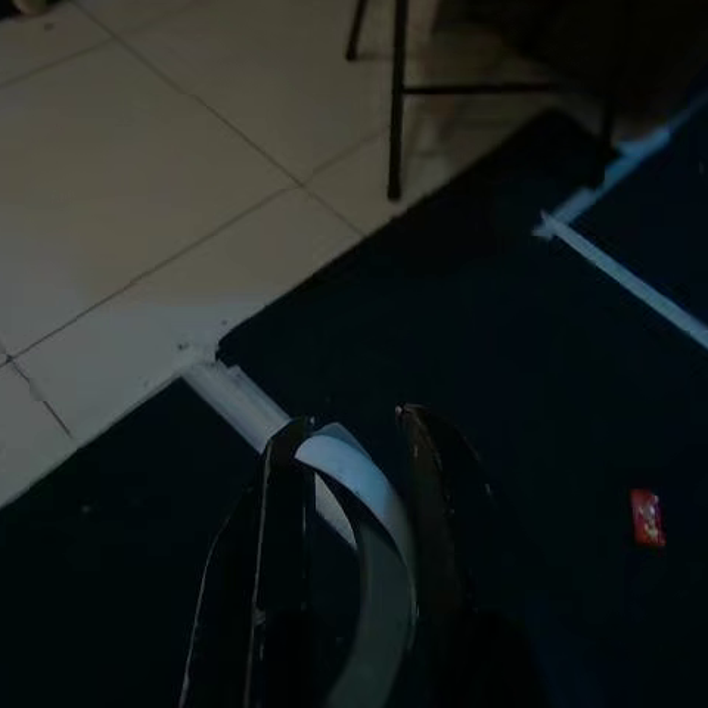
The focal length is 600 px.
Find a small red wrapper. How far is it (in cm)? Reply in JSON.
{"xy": [648, 516], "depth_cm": 74.8}
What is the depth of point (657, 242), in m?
1.002
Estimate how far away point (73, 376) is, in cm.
81.8
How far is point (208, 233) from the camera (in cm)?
95.4
